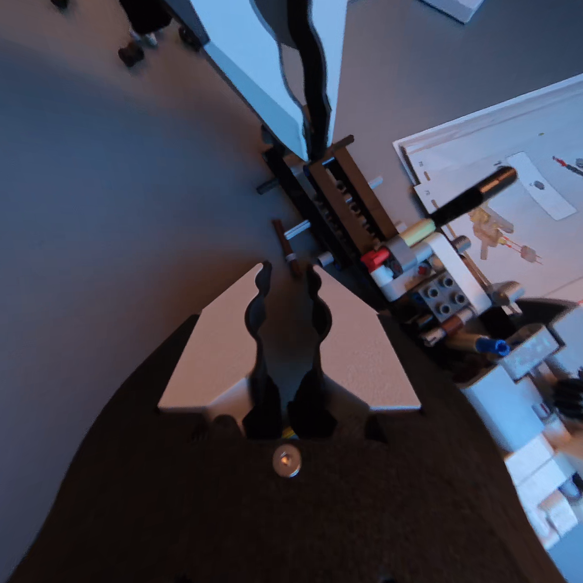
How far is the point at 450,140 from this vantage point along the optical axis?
0.172 meters

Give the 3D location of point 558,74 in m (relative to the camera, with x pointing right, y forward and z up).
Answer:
(0.204, 0.186, 0.165)

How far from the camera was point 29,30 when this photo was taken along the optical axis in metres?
0.179

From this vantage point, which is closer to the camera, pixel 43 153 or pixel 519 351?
pixel 519 351

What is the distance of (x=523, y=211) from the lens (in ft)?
0.532

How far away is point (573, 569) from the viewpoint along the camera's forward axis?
0.430 feet

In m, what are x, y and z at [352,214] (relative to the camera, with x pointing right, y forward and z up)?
(0.032, 0.130, 0.041)

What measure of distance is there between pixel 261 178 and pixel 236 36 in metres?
0.081

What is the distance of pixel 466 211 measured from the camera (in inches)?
3.64

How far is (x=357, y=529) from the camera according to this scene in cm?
4.1

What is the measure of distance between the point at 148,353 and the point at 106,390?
0.029 meters

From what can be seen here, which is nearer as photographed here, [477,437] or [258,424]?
[477,437]

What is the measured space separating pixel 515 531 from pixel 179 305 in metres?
0.155

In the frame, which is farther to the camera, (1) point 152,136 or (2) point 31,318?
(1) point 152,136

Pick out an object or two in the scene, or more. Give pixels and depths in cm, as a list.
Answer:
- small brown axle pin (287, 249): 15.2 cm

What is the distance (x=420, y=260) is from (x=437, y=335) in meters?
0.032

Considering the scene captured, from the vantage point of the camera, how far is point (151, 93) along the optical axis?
0.174 m

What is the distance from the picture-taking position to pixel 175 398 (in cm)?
6.5
